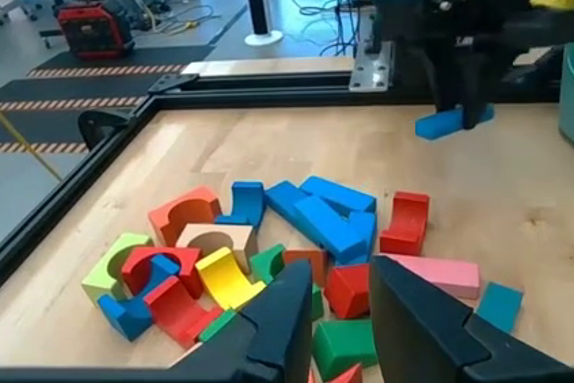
Looking at this image, is the plain wooden block at (x=206, y=236) placed to the right or the left of the green block at (x=342, y=337)?
[a] right
[b] left
b
With the plain wooden block at (x=206, y=236) as the fixed target, is the green block at (x=342, y=337) moved down or up in the image?
[a] down
[b] up
b
